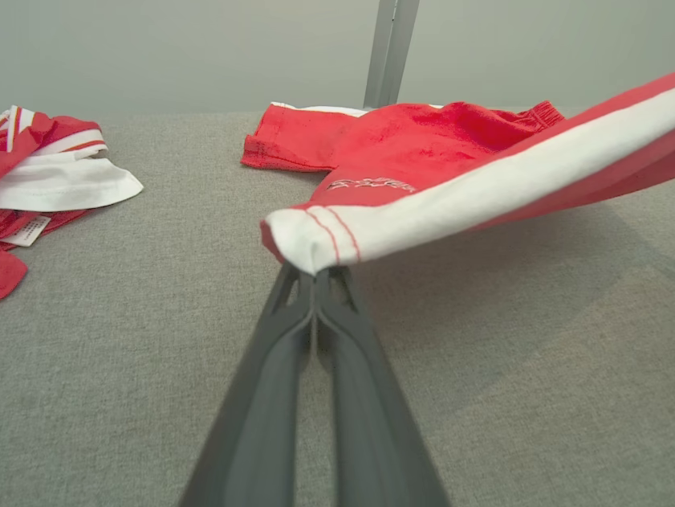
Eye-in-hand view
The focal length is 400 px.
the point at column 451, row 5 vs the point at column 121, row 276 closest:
the point at column 121, row 276
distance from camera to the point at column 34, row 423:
173 mm
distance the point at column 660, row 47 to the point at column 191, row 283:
1155 mm
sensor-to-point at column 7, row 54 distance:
548 mm
